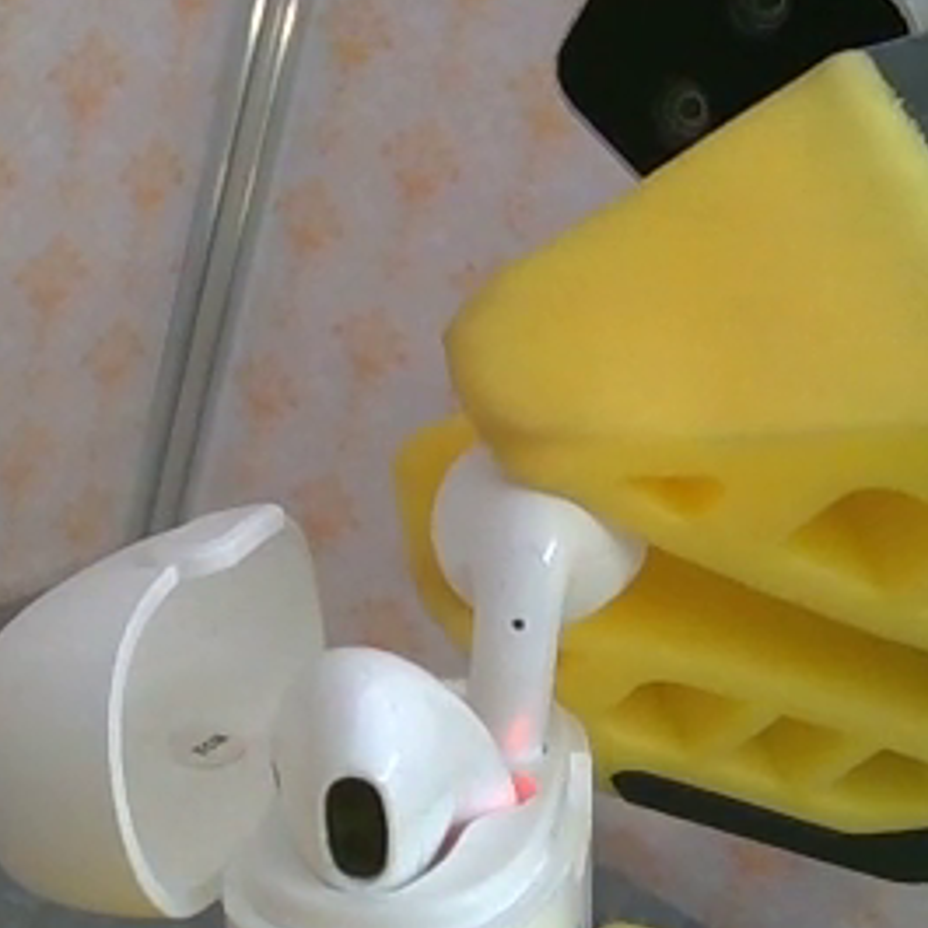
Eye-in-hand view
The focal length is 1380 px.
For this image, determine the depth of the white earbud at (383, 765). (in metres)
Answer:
0.073 metres
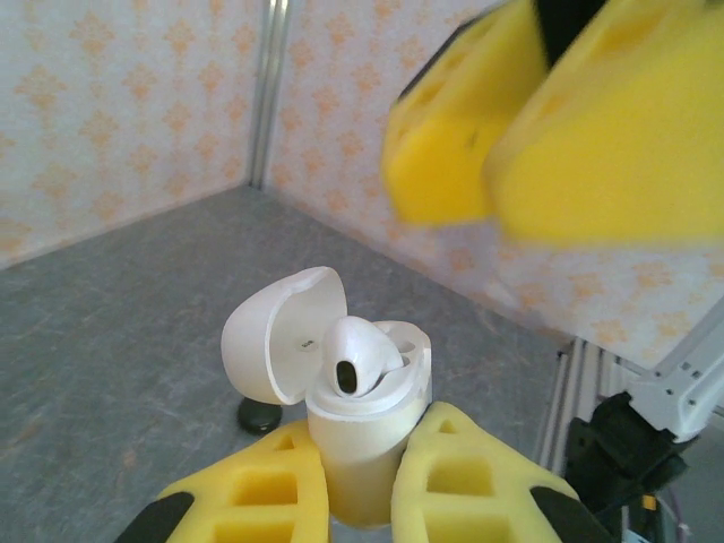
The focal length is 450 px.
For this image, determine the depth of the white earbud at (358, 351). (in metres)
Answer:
0.076 metres
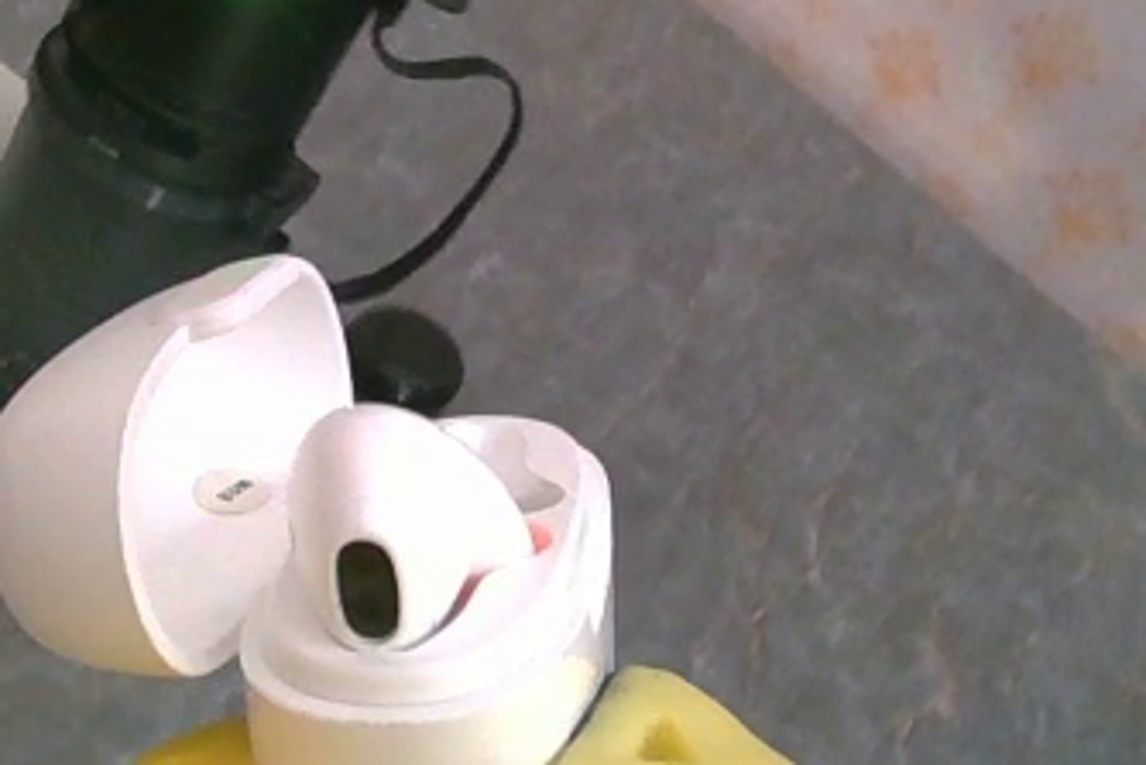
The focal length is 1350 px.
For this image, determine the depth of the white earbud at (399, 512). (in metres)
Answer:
0.075 metres
